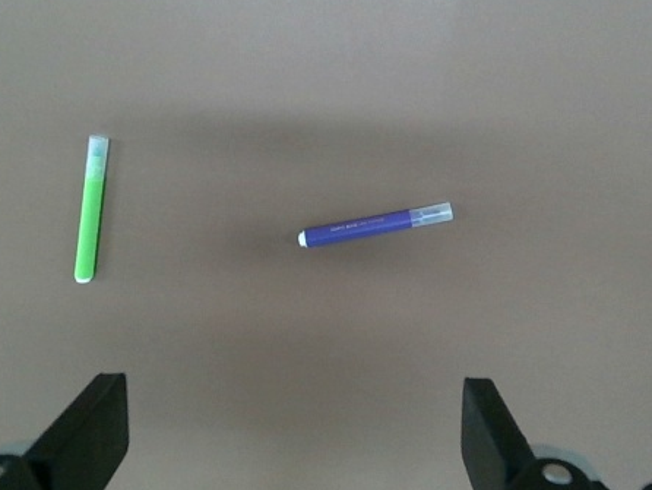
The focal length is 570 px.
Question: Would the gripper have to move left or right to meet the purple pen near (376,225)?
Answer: Right.

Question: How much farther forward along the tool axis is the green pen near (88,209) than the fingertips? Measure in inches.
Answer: Roughly 12.9in.

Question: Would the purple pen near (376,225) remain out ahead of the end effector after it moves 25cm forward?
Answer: Yep.

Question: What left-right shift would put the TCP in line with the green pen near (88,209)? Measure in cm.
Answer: Left: 20.3cm.

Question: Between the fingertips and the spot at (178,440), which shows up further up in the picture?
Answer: The fingertips.

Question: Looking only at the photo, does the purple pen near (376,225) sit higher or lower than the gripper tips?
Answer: Higher.

